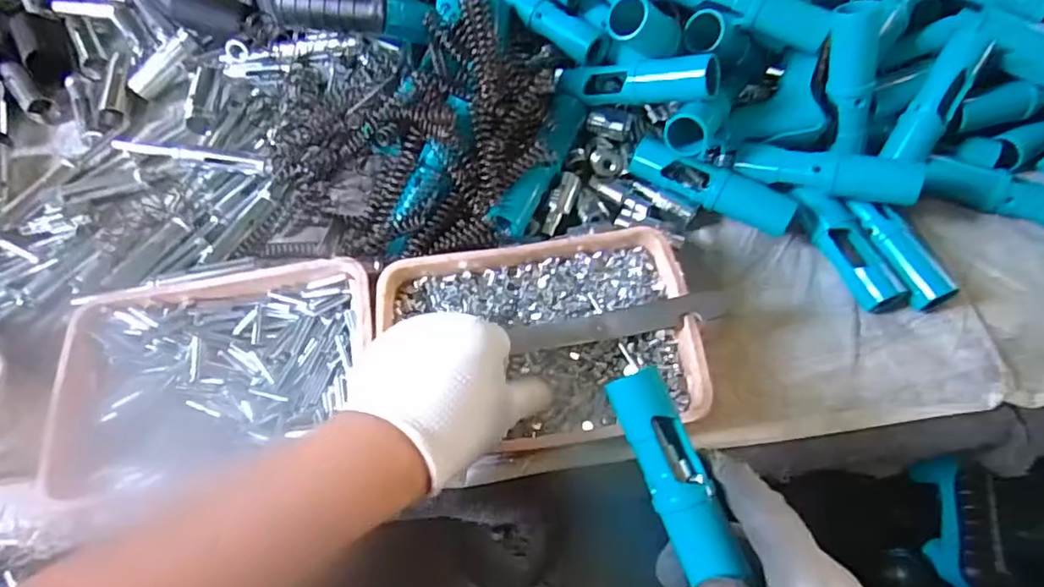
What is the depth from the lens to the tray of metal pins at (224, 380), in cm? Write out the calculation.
Edge pixels: (53, 386), (372, 336)
Physical span parallel to the image plane ≈ 21.4 cm
Apparent span = √((372 − 53)² + (386 − 336)²) = 323 px
Focal length ≈ 590 px
Depth = focal length × physical span ÷ apparent span = 590 × 21.4 ÷ 323 = 39.1 cm
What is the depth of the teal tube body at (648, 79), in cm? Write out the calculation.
Edge pixels: (557, 89), (720, 73)
Physical span parallel to the image plane ≈ 12.2 cm
Apparent span = √((720 − 557)² + (89 − 73)²) = 164 px
Depth = focal length × physical span ÷ apparent span = 590 × 12.2 ÷ 164 = 43.9 cm
